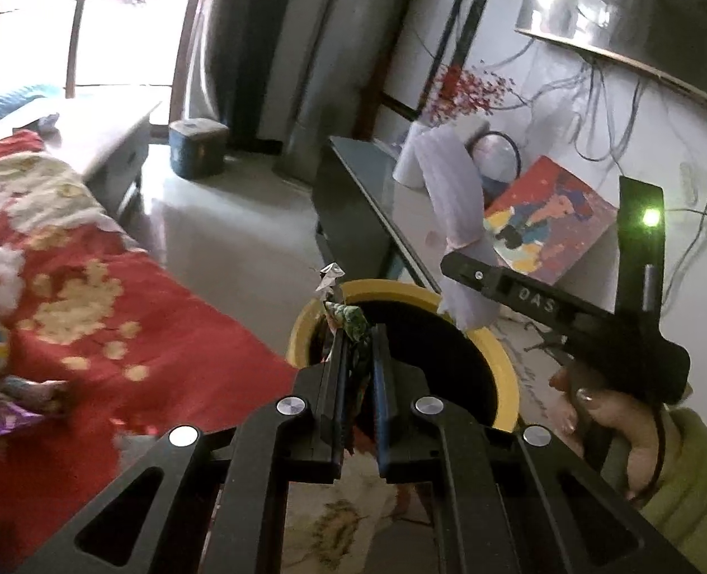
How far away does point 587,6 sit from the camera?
490mm

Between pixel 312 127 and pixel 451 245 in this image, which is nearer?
pixel 451 245

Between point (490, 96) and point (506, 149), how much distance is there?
0.178 metres

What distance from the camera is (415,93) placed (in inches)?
54.89

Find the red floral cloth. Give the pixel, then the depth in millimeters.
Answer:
(160, 328), 229 millimeters

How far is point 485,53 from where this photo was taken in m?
0.965

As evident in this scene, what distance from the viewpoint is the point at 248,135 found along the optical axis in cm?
184.7

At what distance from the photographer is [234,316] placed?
101.8 centimetres

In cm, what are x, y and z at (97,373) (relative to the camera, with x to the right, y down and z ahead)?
(-17.1, 6.2, 17.9)

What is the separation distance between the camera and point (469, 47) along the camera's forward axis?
3.395 feet

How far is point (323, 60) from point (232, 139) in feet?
2.314

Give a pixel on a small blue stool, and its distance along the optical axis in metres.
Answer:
(197, 149), 1.455 metres

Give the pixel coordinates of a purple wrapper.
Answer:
(12, 406)

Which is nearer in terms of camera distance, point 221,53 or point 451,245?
point 451,245

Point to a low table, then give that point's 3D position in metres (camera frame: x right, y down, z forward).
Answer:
(99, 127), at (-0.863, -0.516, 0.832)

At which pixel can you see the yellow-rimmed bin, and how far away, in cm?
[502, 373], 39.7 cm

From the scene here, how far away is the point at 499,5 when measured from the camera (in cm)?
85.0

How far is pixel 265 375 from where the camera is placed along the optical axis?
0.231m

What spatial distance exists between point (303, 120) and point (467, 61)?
90.7 cm

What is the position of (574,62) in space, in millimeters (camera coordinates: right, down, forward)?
(614, -603, 653)

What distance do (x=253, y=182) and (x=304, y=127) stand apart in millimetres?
397

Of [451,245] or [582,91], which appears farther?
[582,91]
